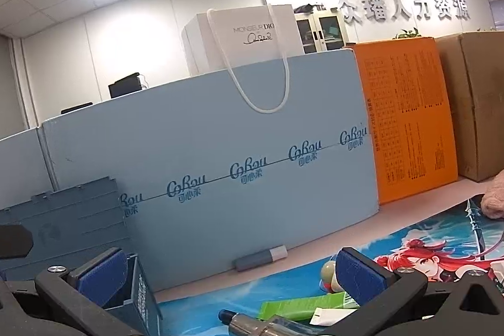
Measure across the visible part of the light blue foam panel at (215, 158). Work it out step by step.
Real size ≈ 25.8 cm
Edge pixels: (191, 78), (244, 256)
Size in the image = √((244 − 191)² + (256 − 78)²) = 186 px
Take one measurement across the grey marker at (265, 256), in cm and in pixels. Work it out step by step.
Real size ≈ 8.1 cm
Edge pixels: (232, 267), (287, 250)
Size in the image = √((287 − 232)² + (267 − 250)²) = 58 px
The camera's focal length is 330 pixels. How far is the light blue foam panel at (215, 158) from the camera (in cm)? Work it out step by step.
Distance from the camera = focal length × real size ÷ size in the image = 330 × 25.8 ÷ 186 = 45.8 cm
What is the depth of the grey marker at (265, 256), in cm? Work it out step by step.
Distance from the camera = focal length × real size ÷ size in the image = 330 × 8.1 ÷ 58 = 46.1 cm
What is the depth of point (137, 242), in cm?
42.1
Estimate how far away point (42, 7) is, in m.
2.920
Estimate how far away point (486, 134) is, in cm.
45.5
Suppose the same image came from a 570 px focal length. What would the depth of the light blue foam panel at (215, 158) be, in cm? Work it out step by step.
Distance from the camera = focal length × real size ÷ size in the image = 570 × 25.8 ÷ 186 = 79.1 cm
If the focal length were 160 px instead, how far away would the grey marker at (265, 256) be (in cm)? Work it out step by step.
Distance from the camera = focal length × real size ÷ size in the image = 160 × 8.1 ÷ 58 = 22.3 cm
